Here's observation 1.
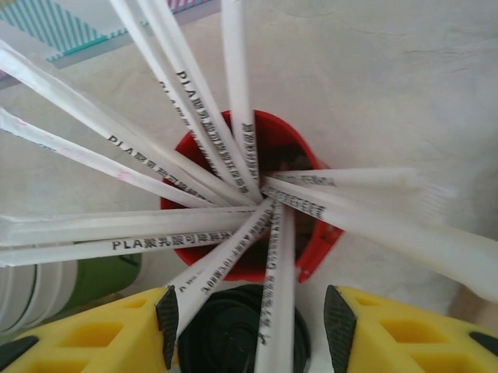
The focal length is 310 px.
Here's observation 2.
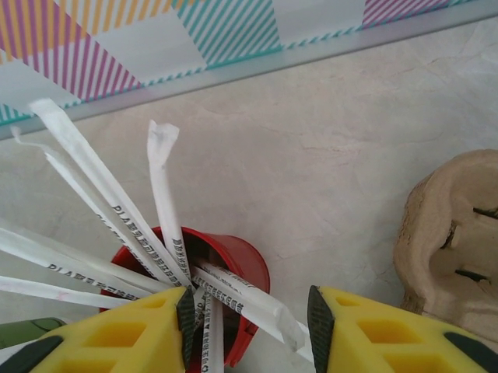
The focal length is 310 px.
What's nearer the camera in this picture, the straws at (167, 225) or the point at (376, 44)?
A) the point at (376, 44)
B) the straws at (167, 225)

B) the straws at (167, 225)

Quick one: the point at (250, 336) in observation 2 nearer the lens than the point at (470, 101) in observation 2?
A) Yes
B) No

A) Yes

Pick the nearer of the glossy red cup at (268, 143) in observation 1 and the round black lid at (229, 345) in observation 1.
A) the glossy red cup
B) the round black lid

A) the glossy red cup

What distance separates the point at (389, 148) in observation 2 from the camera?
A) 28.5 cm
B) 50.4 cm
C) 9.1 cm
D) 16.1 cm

A) 28.5 cm

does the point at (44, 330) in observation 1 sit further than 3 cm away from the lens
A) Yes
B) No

A) Yes

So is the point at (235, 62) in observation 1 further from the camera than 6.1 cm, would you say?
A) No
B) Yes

B) Yes

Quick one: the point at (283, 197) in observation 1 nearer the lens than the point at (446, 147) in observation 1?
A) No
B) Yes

B) Yes

